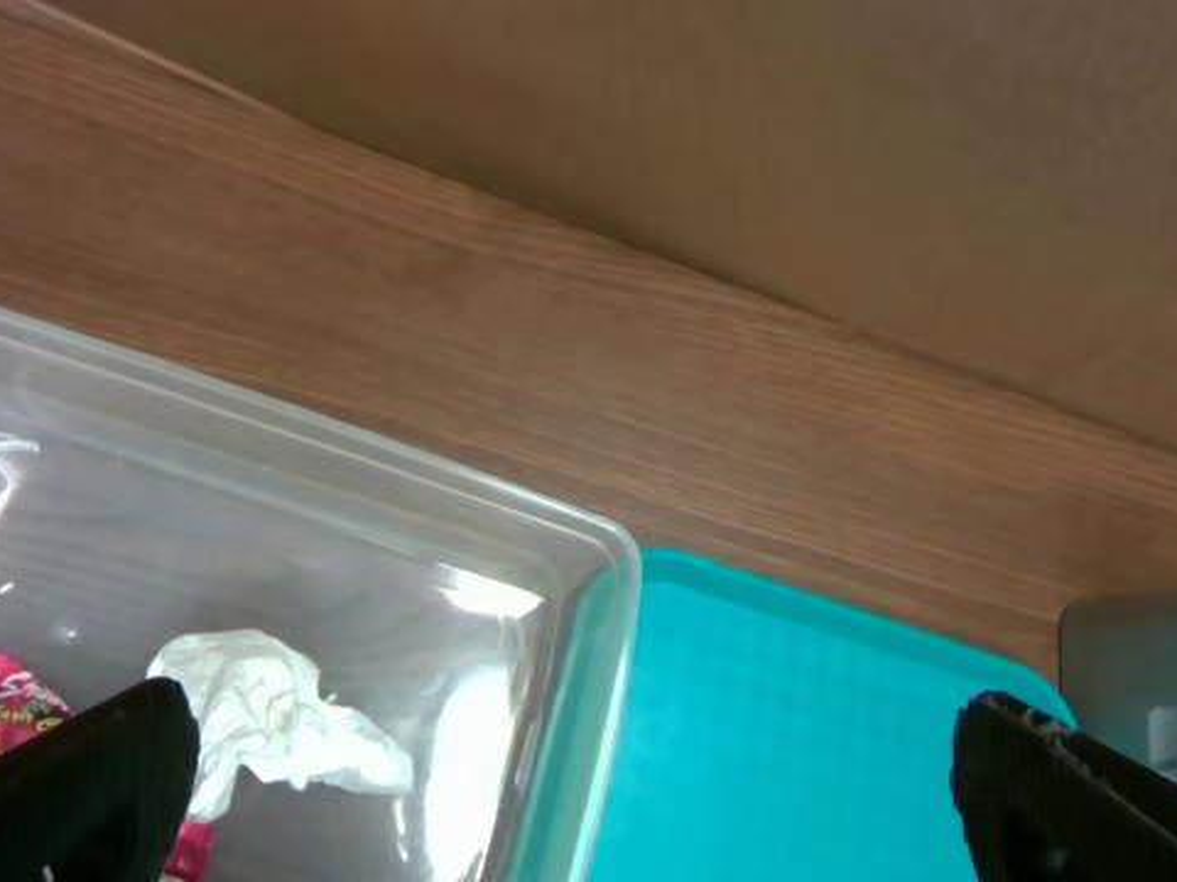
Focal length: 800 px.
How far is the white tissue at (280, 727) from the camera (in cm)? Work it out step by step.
Actual span ≈ 5.9 cm
Edge pixels: (267, 636), (289, 784)
Apparent span = √((289 − 267)² + (784 − 636)²) = 150 px
Distance = focal length × actual span / apparent span = 800 × 5.9 / 150 = 31.5 cm
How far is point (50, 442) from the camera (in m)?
0.368
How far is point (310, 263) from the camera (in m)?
0.448
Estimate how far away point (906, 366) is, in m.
0.541
